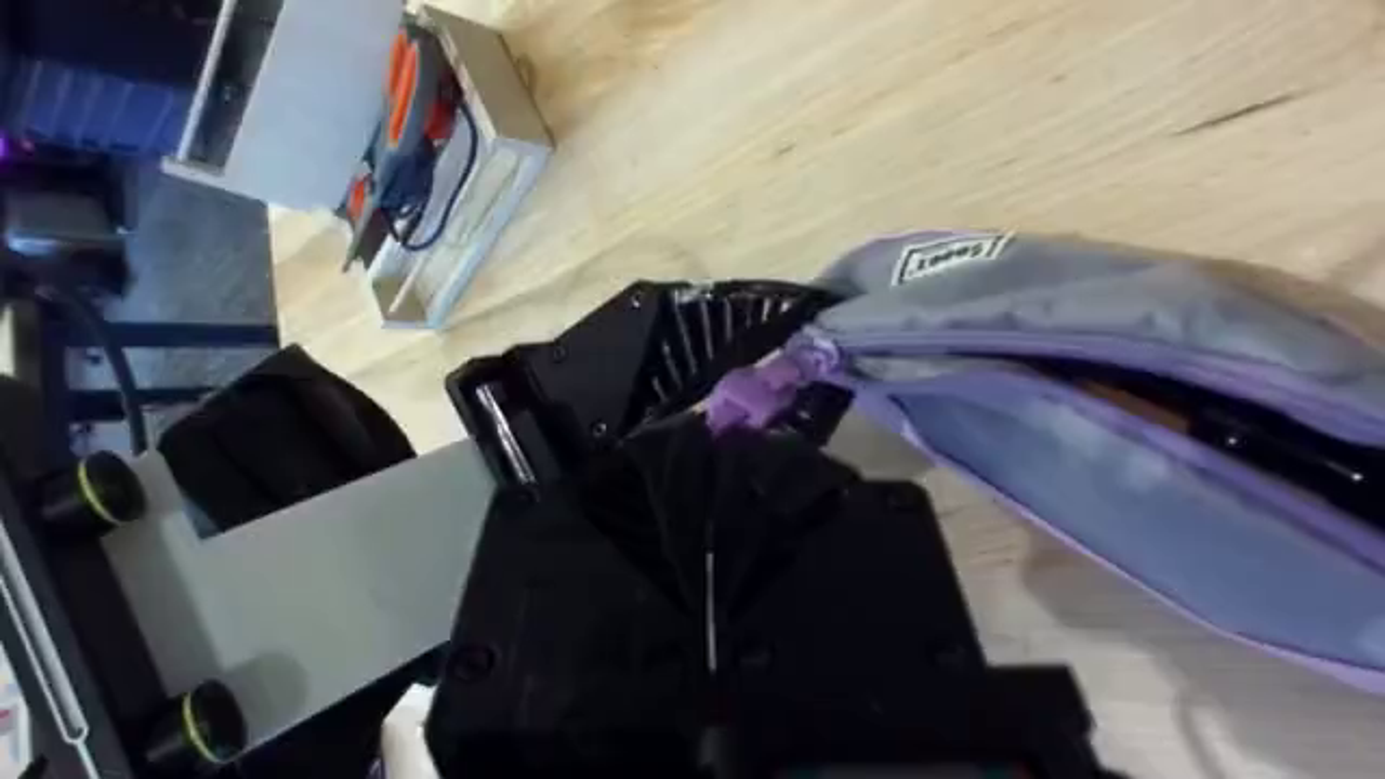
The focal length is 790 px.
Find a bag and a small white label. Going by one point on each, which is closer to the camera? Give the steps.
Bag: pixel (1141, 386), depth ≈ 20.1 cm
Small white label: pixel (925, 258), depth ≈ 25.3 cm
Depths: 20.1 < 25.3
Closer to the camera: bag
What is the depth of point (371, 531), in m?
0.23
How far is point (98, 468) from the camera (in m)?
0.20
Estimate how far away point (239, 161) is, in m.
0.53
